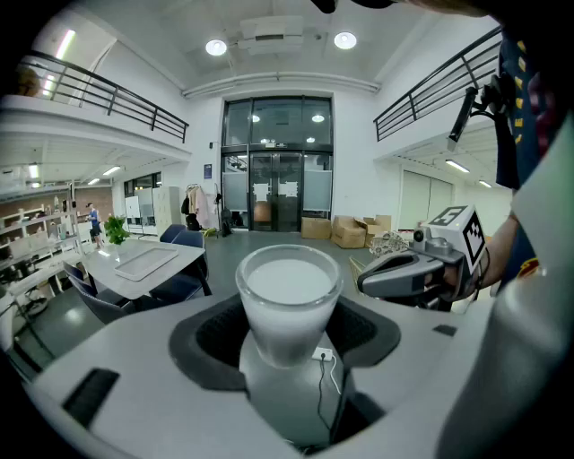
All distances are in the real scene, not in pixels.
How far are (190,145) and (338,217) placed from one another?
5.128 meters

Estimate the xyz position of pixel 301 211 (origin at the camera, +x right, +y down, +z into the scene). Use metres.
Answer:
(0.482, -0.499, 4.186)

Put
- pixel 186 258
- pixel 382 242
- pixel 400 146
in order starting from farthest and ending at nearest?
1. pixel 400 146
2. pixel 382 242
3. pixel 186 258

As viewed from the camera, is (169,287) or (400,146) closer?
(169,287)

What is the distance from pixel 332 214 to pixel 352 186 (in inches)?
41.78

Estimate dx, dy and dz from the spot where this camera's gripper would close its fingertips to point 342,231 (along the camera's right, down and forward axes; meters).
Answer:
(1.299, 0.058, 2.925)

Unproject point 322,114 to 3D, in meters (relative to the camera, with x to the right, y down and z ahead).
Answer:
(1.171, -3.670, 3.572)

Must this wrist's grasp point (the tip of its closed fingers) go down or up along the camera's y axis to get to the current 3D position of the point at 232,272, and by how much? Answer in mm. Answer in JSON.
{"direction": "down", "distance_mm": 706}

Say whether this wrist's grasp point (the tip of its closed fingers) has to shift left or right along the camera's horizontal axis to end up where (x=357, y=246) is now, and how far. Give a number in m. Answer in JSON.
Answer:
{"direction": "right", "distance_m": 1.669}

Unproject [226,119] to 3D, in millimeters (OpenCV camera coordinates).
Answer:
(-2026, -3646, 3656)

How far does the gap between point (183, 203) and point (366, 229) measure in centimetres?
498.7

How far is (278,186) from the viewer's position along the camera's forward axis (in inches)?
161.26

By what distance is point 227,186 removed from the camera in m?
4.089

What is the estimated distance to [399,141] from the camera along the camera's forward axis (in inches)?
90.50

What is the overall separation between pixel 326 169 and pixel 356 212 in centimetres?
161.1

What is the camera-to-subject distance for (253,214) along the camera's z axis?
14.133 ft

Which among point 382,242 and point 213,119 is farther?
point 213,119

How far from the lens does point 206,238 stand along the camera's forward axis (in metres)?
3.537

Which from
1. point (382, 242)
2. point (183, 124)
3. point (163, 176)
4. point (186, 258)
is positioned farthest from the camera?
point (163, 176)

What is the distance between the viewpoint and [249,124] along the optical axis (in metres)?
3.682

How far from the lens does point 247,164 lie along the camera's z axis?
3.913 meters

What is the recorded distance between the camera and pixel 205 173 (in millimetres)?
3715

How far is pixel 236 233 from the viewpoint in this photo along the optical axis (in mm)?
4117

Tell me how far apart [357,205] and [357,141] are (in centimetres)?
197.4

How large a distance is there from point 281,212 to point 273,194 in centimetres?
60.7

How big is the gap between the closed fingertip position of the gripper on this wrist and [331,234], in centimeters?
383.8
